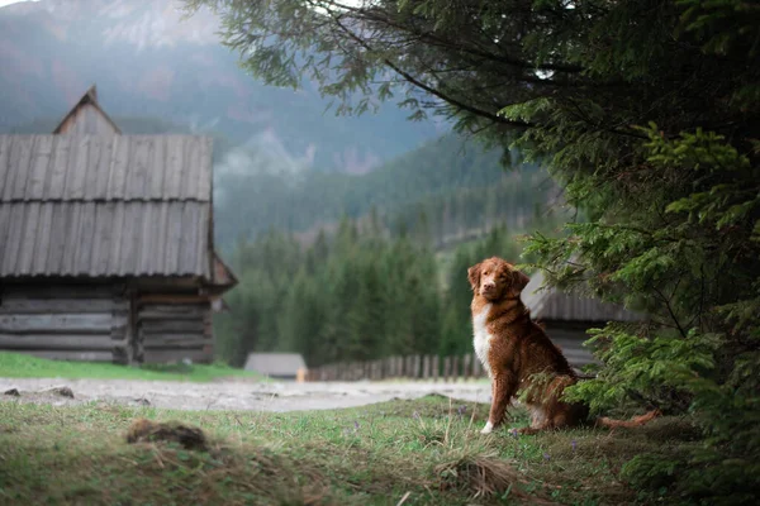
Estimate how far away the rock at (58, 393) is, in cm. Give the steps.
Opposite edges: (46, 390), (74, 396)
Physical size ≈ 34.2 cm
Size in the image = √((74 − 46)² + (396 − 390)²) = 29 px
Focal length ≈ 710 px
Depth = focal length × physical size ÷ size in the image = 710 × 34.2 ÷ 29 = 837.3 cm
